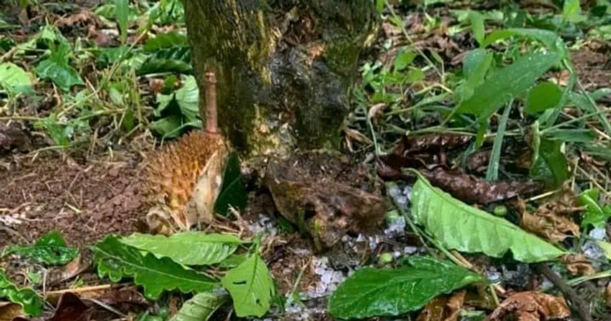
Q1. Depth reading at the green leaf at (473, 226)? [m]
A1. around 1.23 meters

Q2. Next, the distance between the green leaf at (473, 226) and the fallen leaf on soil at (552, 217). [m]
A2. around 0.09 meters

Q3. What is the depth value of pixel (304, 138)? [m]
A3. around 1.36 meters

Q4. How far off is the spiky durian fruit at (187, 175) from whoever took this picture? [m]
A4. around 1.26 meters

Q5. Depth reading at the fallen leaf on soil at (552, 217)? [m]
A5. around 1.26 meters

